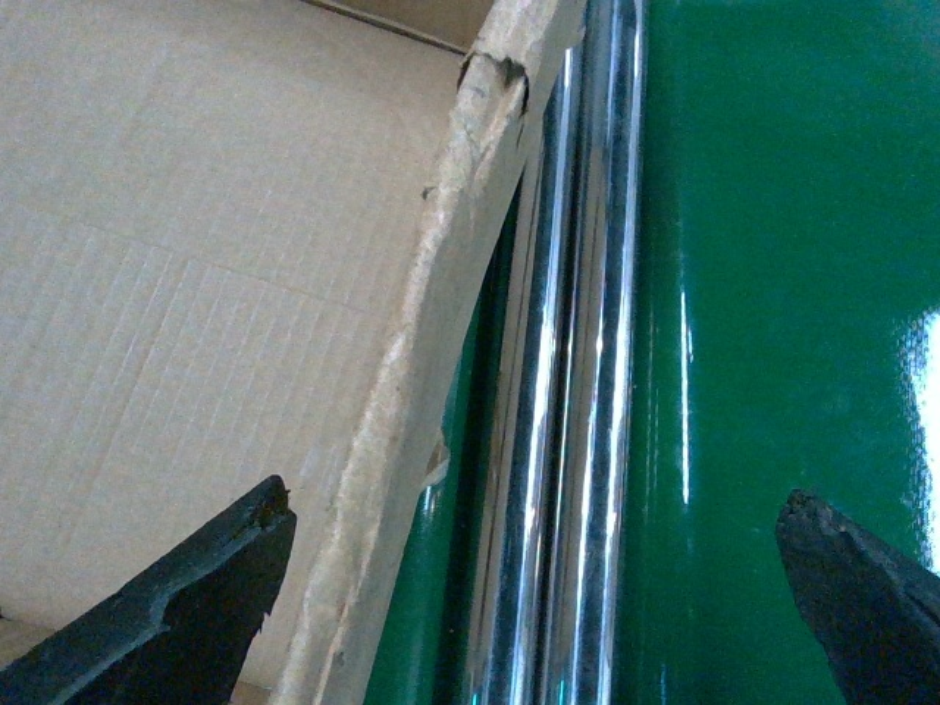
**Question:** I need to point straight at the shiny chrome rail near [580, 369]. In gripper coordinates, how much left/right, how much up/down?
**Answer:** Right: 37 mm, down: 75 mm

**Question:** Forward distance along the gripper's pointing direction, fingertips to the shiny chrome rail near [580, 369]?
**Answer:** 170 mm

